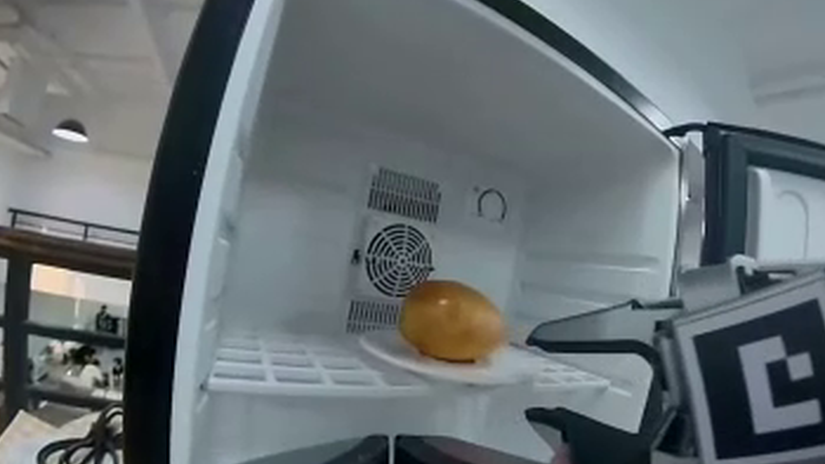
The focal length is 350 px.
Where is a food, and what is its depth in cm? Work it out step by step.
Location: (453, 321)
Endpoints: (399, 314), (508, 330)
Size in pixels = √((508 − 399)² + (330 − 314)²) = 110 px
Physical size ≈ 9.5 cm
Depth = focal length × physical size ÷ size in pixels = 350 × 9.5 ÷ 110 = 30.2 cm
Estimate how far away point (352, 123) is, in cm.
35.6
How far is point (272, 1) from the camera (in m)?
0.140
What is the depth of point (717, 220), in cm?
25.1
